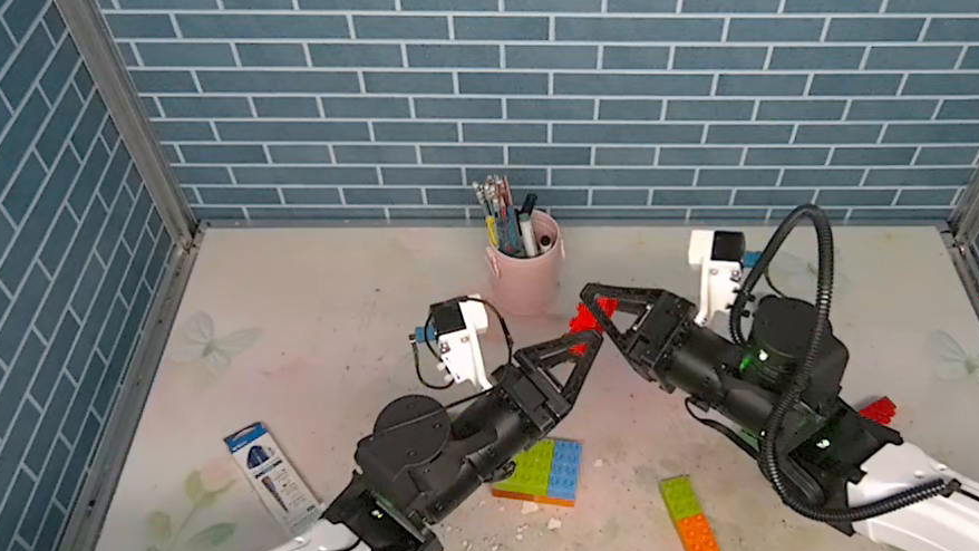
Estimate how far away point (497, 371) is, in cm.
66.5
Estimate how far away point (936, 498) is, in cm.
54.2
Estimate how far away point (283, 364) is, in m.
1.079
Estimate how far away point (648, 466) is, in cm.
98.3
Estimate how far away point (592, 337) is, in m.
0.708
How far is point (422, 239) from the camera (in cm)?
124.2
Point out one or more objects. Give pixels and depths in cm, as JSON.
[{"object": "pens in cup", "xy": [507, 226], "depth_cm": 103.6}]
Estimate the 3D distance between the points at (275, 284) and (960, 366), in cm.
94.1
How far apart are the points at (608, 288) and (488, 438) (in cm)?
16.9
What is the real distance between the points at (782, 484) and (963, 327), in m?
0.661
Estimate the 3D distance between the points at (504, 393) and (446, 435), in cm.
8.9
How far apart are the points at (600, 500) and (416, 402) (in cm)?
41.1
